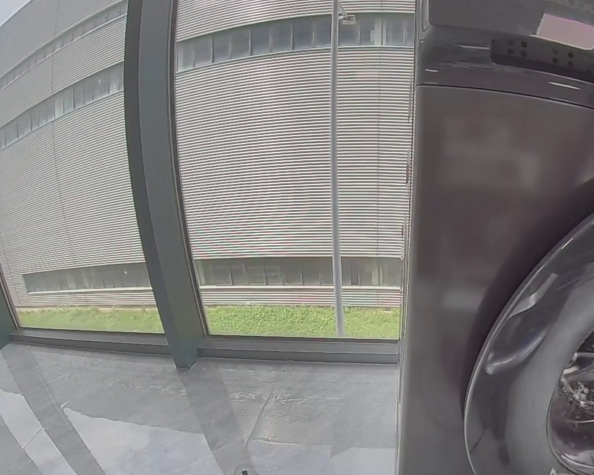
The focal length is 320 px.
[INFO] farther object (pixel (242, 342) | pixel (504, 288)): Pixel (242, 342).
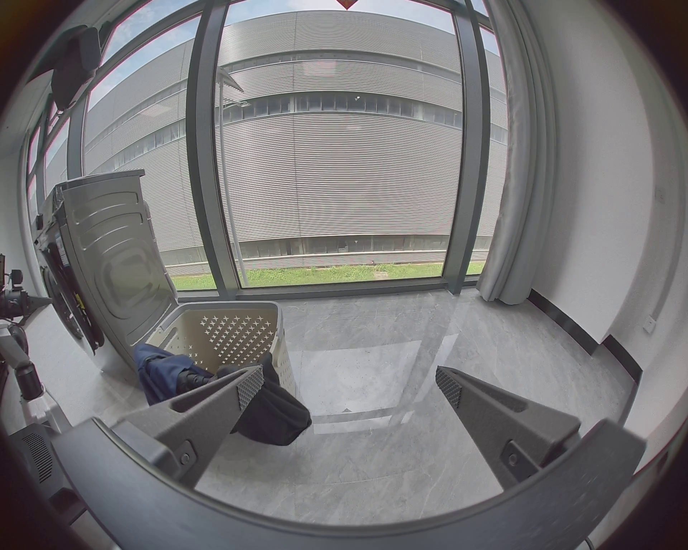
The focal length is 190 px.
[INFO] farther object (pixel (268, 134) | the basket located at (223, 333)): Pixel (268, 134).
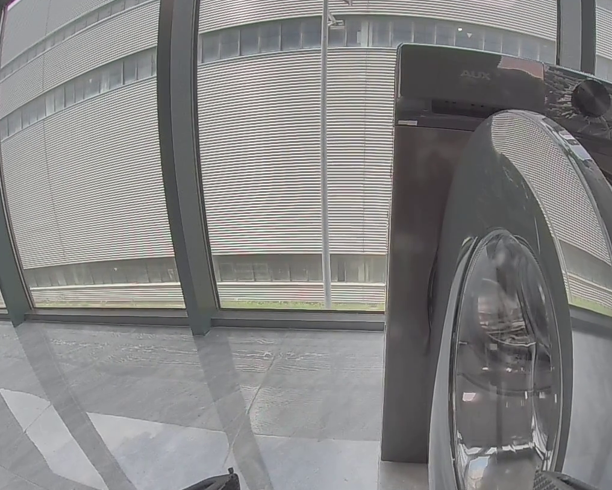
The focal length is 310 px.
[INFO] farther object (the glossy floor located at (284, 423) | pixel (337, 360)): Pixel (337, 360).
